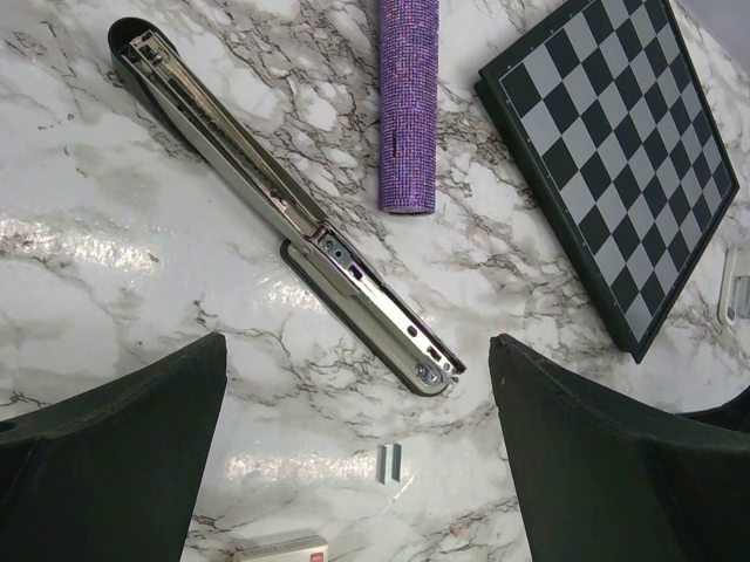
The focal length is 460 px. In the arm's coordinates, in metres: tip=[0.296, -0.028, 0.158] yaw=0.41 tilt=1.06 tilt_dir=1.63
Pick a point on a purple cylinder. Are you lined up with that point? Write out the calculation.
Purple cylinder: at (410, 22)
Where the gripper would land if lowered vertically: (241, 336)
Offset right in the image ≈ 0.093 m
Offset up in the image ≈ 0.204 m
Image right, in the arm's axes = (cos(yaw), sin(yaw)) = (cos(0.41), sin(0.41)) = (0.917, 0.399)
Image up, in the arm's axes = (-sin(yaw), cos(yaw)) = (-0.399, 0.917)
Move = offset right × image right + offset up × image up = 0.093 × (0.917, 0.399) + 0.204 × (-0.399, 0.917) = (0.004, 0.224) m
Target = tip + move = (0.296, -0.028) + (0.004, 0.224) = (0.300, 0.196) m
Length of the move = √(0.004² + 0.224²) = 0.224 m
Lined up (within 0.02 m)? 0.224 ≥ 0.02, so no
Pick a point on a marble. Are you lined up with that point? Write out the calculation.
Marble: at (134, 254)
Where the gripper would land if lowered vertically: (241, 336)
Offset right in the image ≈ -0.058 m
Offset up in the image ≈ 0.044 m
Image right, in the arm's axes = (cos(yaw), sin(yaw)) = (cos(0.41), sin(0.41)) = (0.917, 0.399)
Image up, in the arm's axes = (-sin(yaw), cos(yaw)) = (-0.399, 0.917)
Move = offset right × image right + offset up × image up = -0.058 × (0.917, 0.399) + 0.044 × (-0.399, 0.917) = (-0.071, 0.017) m
Target = tip + move = (0.296, -0.028) + (-0.071, 0.017) = (0.225, -0.011) m
Length of the move = √((-0.071)² + 0.017²) = 0.073 m
Lined up (within 0.02 m)? 0.073 ≥ 0.02, so no
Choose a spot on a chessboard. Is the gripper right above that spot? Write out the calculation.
Chessboard: at (594, 100)
Where the gripper would land if lowered vertically: (241, 336)
Offset right in the image ≈ 0.312 m
Offset up in the image ≈ 0.214 m
Image right, in the arm's axes = (cos(yaw), sin(yaw)) = (cos(0.41), sin(0.41)) = (0.917, 0.399)
Image up, in the arm's axes = (-sin(yaw), cos(yaw)) = (-0.399, 0.917)
Move = offset right × image right + offset up × image up = 0.312 × (0.917, 0.399) + 0.214 × (-0.399, 0.917) = (0.201, 0.321) m
Target = tip + move = (0.296, -0.028) + (0.201, 0.321) = (0.497, 0.293) m
Length of the move = √(0.201² + 0.321²) = 0.379 m
Lined up (within 0.02 m)? 0.379 ≥ 0.02, so no
